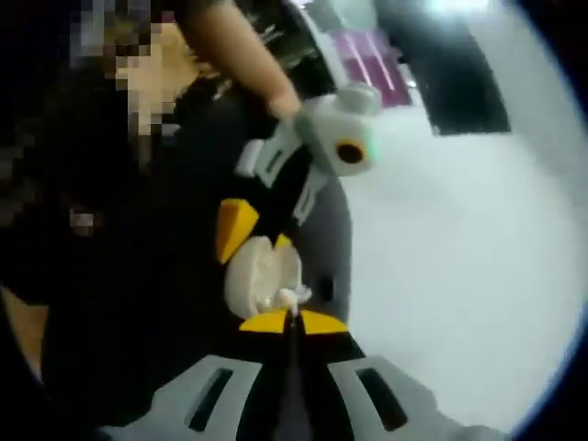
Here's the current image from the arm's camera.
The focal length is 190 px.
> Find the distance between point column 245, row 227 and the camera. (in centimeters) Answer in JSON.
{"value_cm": 13.8}
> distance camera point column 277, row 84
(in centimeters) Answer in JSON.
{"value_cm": 19.0}
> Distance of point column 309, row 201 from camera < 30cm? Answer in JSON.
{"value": true}
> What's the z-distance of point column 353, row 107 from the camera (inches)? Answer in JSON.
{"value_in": 5.5}
